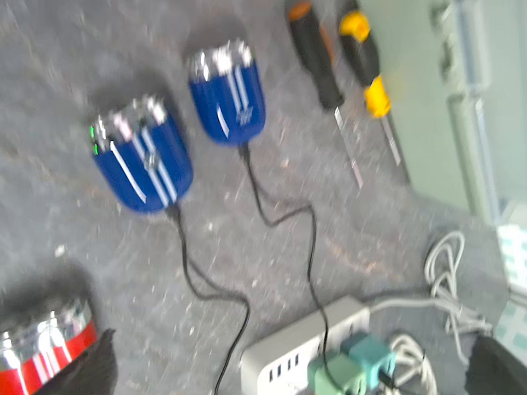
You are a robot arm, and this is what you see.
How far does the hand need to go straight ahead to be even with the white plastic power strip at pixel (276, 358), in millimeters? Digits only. 156
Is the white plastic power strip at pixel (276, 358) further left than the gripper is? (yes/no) yes
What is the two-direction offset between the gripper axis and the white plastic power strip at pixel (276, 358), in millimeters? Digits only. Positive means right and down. -13, 210
